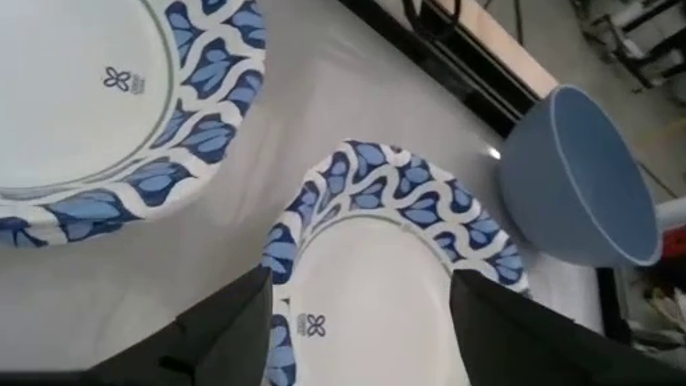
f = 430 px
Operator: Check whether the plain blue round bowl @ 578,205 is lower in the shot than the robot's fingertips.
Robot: No
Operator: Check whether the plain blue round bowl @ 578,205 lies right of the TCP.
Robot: Yes
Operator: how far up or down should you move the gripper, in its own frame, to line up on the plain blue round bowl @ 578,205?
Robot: Down 3.8 cm
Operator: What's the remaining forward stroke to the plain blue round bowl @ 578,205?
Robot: ~17.1 cm
